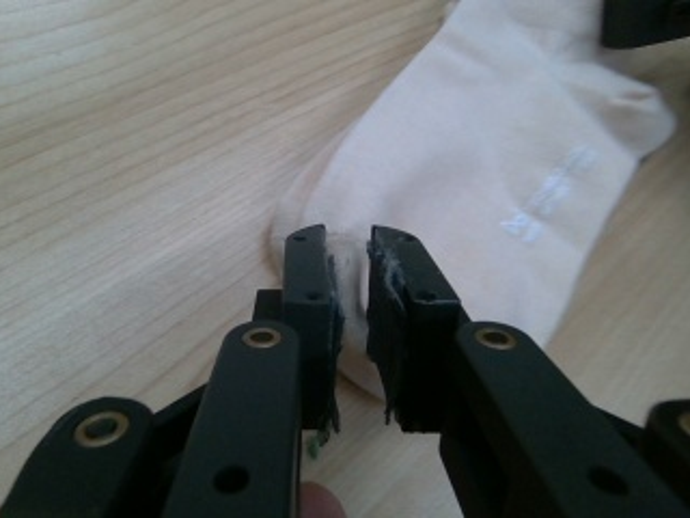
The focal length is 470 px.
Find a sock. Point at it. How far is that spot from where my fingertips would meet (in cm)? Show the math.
Where the fingertips would meet: at (341, 290), depth ~ 11.4 cm
Sock: at (488, 156), depth ~ 15.0 cm
Ahead = object depth - fingertip depth = 15.0 - 11.4 = 3.6 cm
Right of the fingertips ~ 5.0 cm
Down from the fingertips ~ -4.1 cm
Total distance = sqrt(ahead**2 + right**2 + down**2) = sqrt(3.6**2 + 5.0**2 + (-4.1)**2) = 7.4 cm
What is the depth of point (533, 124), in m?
0.164
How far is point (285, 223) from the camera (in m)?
0.122
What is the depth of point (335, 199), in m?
0.116
